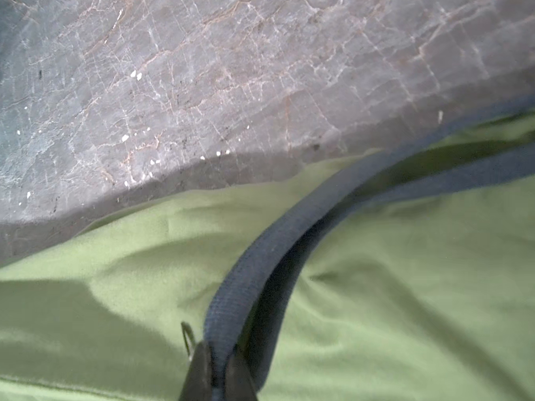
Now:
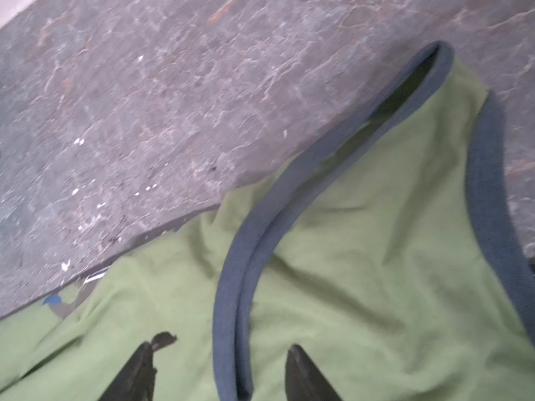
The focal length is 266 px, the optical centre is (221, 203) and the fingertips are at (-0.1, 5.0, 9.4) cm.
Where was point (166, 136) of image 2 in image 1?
[253, 88]
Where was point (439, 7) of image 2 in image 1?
out of view
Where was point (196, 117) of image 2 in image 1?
[303, 69]
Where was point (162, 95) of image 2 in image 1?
[256, 29]
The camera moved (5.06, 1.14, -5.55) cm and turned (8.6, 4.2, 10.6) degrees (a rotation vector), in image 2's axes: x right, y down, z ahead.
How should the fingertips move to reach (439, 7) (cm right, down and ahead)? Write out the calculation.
In image 1: out of view, so can't triangulate
Depth by eye ≈ 19.4 cm
Right of the camera ≈ 16.0 cm
Down from the camera ≈ -13.4 cm
Offset = (right, down, depth) − fingertips = (16.0, -13.4, 19.4) − (-0.1, 5.0, 9.4) = (16.1, -18.4, 10.0) cm
Would the fingertips close on that exact spot? no
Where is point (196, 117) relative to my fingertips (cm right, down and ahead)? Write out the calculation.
In image 1: (303, 69)
Lens distortion: small
Without the rotation = (303, 69) rotated by (-8.6, -4.2, -10.6) degrees = (257, 108)
Disparity in x = 257 − 196 = 61 px
Pixels from centre = 257 − 221 = 36 px
Depth = (focal length × move right − pixels from centre × move ahead) / disparity = (266 × 5.06 − 36 × (-5.55)) / 61 = (1345.96 − (-199.8)) / 61 = 1545.76 / 61 = 25.3 cm
Right of the camera ≈ -2.4 cm
Down from the camera ≈ -7.7 cm
Offset = (right, down, depth) − fingertips = (-2.4, -7.7, 25.3) − (-0.1, 5.0, 9.4) = (-2.3, -12.7, 15.9) cm
Would the fingertips close on that exact spot? no
